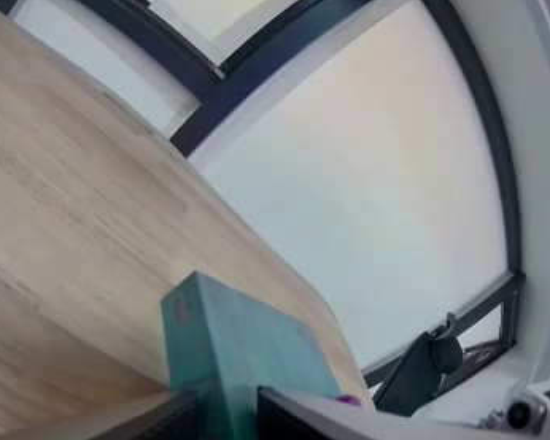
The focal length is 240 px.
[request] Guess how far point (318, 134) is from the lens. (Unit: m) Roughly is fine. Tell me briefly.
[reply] Roughly 0.82 meters from the viewpoint.
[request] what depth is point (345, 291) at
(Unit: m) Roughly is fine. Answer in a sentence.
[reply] The depth is 1.08 meters.
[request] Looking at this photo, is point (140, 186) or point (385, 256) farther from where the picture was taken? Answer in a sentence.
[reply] Point (385, 256) lies farther out.
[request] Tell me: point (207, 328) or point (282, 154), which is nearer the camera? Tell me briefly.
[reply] Looks like point (207, 328).
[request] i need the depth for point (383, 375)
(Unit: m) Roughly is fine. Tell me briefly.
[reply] Somewhere near 1.26 meters.
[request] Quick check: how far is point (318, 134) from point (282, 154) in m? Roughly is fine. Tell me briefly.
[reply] Around 0.14 meters.
